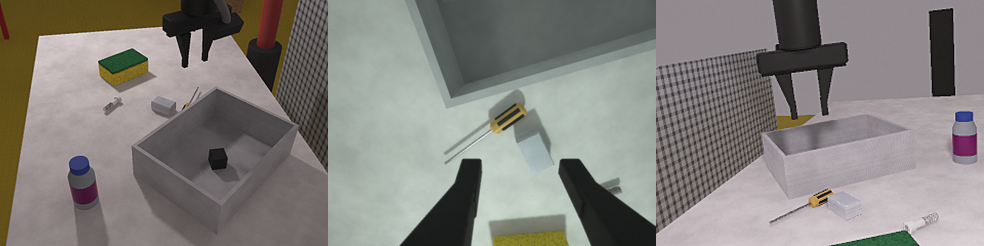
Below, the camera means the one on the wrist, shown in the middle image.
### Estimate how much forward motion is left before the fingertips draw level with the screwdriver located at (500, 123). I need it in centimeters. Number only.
11.6

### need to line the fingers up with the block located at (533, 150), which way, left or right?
right

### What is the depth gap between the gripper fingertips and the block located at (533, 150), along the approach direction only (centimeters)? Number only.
11.2

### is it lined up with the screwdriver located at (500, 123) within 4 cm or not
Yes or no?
Yes.

